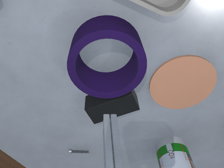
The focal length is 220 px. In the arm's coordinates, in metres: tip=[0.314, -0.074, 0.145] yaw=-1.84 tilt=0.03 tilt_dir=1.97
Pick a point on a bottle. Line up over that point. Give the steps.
Bottle: at (177, 167)
Spot straight below the gripper: (105, 31)
Gap right in the image ~ 0.120 m
Gap up in the image ~ -0.205 m
Image right, in the arm's axes = (cos(yaw), sin(yaw)) = (cos(-1.84), sin(-1.84)) = (-0.266, -0.964)
Image up, in the arm's axes = (-sin(yaw), cos(yaw)) = (0.964, -0.266)
Move = gap right * image right + gap up * image up = 0.120 * (-0.266, -0.964) + (-0.205) * (0.964, -0.266) = (-0.230, -0.061) m
Goal = tip + move = (0.314, -0.074) + (-0.230, -0.061) = (0.084, -0.135) m
Length of the move = sqrt((-0.230)**2 + (-0.061)**2) = 0.238 m
Already lined up (within 0.02 m)? 0.238 >= 0.02, so no
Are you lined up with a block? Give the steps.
Block: at (110, 106)
Spot straight below the gripper: (105, 31)
Gap right in the image ~ 0.009 m
Gap up in the image ~ -0.101 m
Image right, in the arm's axes = (cos(yaw), sin(yaw)) = (cos(-1.84), sin(-1.84)) = (-0.266, -0.964)
Image up, in the arm's axes = (-sin(yaw), cos(yaw)) = (0.964, -0.266)
Move = gap right * image right + gap up * image up = 0.009 * (-0.266, -0.964) + (-0.101) * (0.964, -0.266) = (-0.100, 0.018) m
Goal = tip + move = (0.314, -0.074) + (-0.100, 0.018) = (0.214, -0.056) m
Length of the move = sqrt((-0.100)**2 + 0.018**2) = 0.102 m
Lined up (within 0.02 m)? 0.102 >= 0.02, so no
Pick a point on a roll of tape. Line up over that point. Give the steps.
Roll of tape: at (108, 79)
Spot straight below the gripper: (105, 31)
Gap right in the image ~ 0.006 m
Gap up in the image ~ -0.064 m
Image right, in the arm's axes = (cos(yaw), sin(yaw)) = (cos(-1.84), sin(-1.84)) = (-0.266, -0.964)
Image up, in the arm's axes = (-sin(yaw), cos(yaw)) = (0.964, -0.266)
Move = gap right * image right + gap up * image up = 0.006 * (-0.266, -0.964) + (-0.064) * (0.964, -0.266) = (-0.063, 0.011) m
Goal = tip + move = (0.314, -0.074) + (-0.063, 0.011) = (0.251, -0.063) m
Length of the move = sqrt((-0.063)**2 + 0.011**2) = 0.064 m
Already lined up (within 0.02 m)? 0.064 >= 0.02, so no
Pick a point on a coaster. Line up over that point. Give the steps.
Coaster: at (182, 82)
Spot straight below the gripper: (105, 31)
Gap right in the image ~ 0.118 m
Gap up in the image ~ -0.078 m
Image right, in the arm's axes = (cos(yaw), sin(yaw)) = (cos(-1.84), sin(-1.84)) = (-0.266, -0.964)
Image up, in the arm's axes = (-sin(yaw), cos(yaw)) = (0.964, -0.266)
Move = gap right * image right + gap up * image up = 0.118 * (-0.266, -0.964) + (-0.078) * (0.964, -0.266) = (-0.107, -0.093) m
Goal = tip + move = (0.314, -0.074) + (-0.107, -0.093) = (0.207, -0.167) m
Length of the move = sqrt((-0.107)**2 + (-0.093)**2) = 0.142 m
Already lined up (within 0.02 m)? 0.142 >= 0.02, so no
